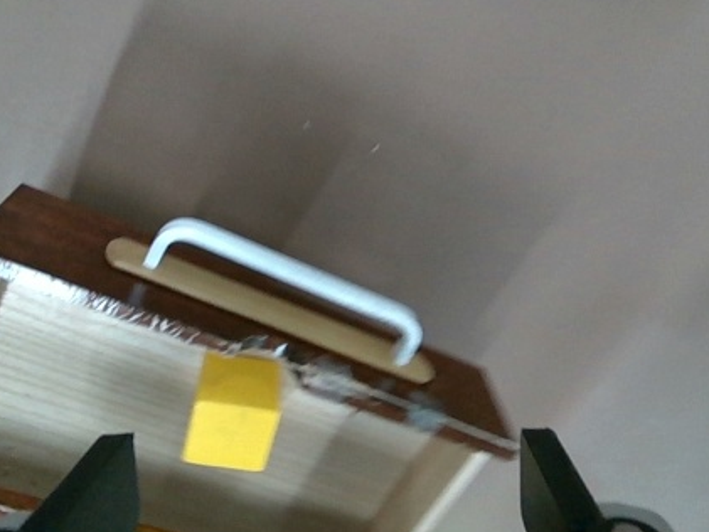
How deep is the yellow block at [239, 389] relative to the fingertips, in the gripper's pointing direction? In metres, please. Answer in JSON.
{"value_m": 0.213}
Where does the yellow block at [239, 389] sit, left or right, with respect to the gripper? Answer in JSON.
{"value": "left"}
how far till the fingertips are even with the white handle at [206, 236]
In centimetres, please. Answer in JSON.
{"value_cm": 18.5}
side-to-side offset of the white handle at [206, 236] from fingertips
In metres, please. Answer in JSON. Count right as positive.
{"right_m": -0.075}
